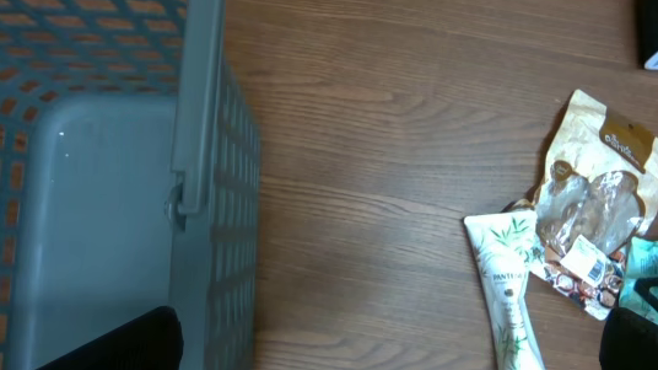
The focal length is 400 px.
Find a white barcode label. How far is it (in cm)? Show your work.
Position in the image: (583, 261)
Opposite edges: (571, 249), (603, 274)
Span in pixels = sqrt((603 - 571)^2 + (274 - 249)^2) = 41 px
Real span: about 4.6 cm
Depth = focal length * real span / span in pixels = 400 * 4.6 / 41 = 44.9 cm
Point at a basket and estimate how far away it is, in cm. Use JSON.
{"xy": [125, 143], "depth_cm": 42.0}
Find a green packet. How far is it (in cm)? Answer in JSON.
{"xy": [657, 257], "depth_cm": 44.6}
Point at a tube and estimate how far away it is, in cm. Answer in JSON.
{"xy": [507, 245], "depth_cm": 43.8}
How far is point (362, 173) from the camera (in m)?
0.467
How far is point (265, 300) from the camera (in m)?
0.447
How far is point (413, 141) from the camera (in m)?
0.474
